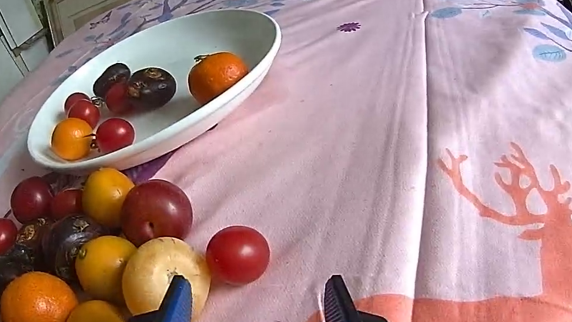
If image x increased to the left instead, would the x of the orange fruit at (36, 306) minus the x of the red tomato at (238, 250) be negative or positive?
Positive.

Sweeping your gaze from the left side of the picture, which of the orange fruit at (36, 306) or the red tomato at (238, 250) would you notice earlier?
The orange fruit.

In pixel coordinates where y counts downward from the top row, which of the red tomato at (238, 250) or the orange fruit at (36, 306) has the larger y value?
The orange fruit.

